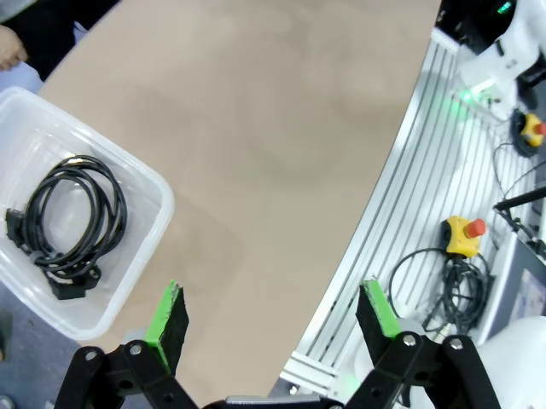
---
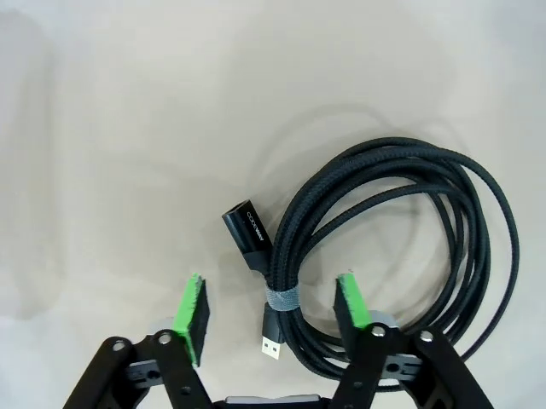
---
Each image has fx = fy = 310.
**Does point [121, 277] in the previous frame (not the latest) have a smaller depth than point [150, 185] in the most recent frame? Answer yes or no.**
No

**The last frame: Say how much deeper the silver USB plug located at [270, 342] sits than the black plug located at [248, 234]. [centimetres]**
2.8 cm

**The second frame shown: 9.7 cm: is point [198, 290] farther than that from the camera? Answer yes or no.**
Yes

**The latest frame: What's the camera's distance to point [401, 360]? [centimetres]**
8.9 cm

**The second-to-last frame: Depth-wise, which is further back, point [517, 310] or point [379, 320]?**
Point [517, 310]

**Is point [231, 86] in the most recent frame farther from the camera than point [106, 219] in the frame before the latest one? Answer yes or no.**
No

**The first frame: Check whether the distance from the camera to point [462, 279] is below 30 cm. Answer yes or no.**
No

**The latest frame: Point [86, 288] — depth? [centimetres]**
15.8 cm

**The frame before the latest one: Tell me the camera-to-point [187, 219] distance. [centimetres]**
41.8 cm

